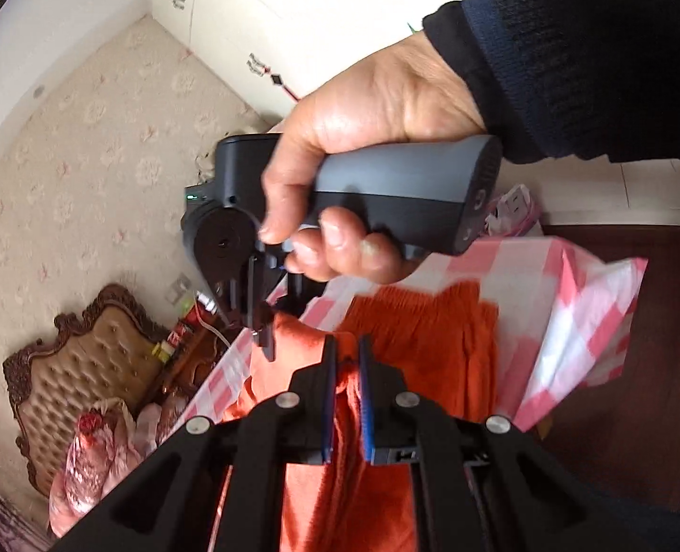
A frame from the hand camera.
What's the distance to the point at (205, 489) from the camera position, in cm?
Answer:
The depth is 5.1 cm.
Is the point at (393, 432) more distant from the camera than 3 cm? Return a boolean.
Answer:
True
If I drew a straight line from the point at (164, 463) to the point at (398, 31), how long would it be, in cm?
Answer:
Straight line: 105.4 cm.
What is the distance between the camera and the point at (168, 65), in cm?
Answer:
Looks like 126.4 cm.
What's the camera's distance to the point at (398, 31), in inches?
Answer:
Approximately 26.4 in.
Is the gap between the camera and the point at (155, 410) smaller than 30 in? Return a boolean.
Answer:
False
